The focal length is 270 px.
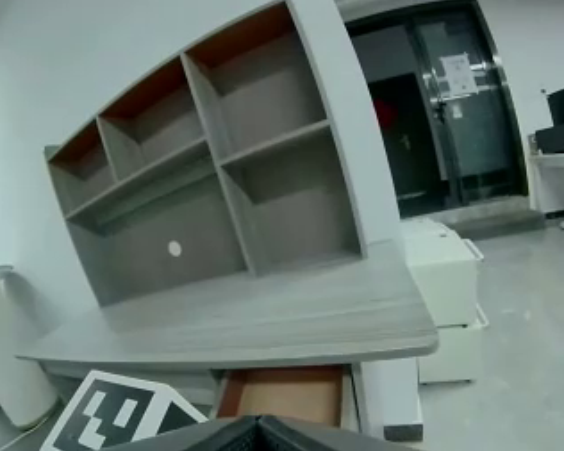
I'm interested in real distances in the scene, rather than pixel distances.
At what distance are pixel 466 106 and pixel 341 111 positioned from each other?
298.6 cm

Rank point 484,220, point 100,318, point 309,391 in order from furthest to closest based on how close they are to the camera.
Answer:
point 484,220 > point 100,318 > point 309,391

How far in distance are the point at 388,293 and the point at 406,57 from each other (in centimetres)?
333.8

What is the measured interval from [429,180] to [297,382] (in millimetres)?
3117

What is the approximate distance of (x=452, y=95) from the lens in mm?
2684

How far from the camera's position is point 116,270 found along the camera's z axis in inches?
33.95

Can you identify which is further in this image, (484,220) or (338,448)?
(484,220)

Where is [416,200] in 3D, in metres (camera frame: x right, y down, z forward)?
(1.525, -0.322, 2.980)

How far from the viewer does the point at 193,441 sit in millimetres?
70

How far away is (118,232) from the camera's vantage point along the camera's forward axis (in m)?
0.843

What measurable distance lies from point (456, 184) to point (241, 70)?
299.3 cm

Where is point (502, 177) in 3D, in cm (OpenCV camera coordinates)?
(246.4, -64.4, 267.0)

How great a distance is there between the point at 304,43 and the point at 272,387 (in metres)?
0.623

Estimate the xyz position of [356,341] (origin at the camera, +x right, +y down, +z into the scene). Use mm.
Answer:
(78, 116, 255)

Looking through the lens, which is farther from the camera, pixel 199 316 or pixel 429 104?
pixel 429 104

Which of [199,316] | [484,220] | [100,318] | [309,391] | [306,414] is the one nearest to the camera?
[306,414]

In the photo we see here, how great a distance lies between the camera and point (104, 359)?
0.364 metres

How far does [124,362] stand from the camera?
33.8 cm

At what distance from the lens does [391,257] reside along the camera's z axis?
49.4 cm

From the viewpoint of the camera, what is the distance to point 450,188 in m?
2.855

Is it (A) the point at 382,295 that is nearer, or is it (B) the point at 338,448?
(B) the point at 338,448

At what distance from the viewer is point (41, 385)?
87.5 centimetres

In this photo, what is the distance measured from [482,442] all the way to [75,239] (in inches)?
59.26
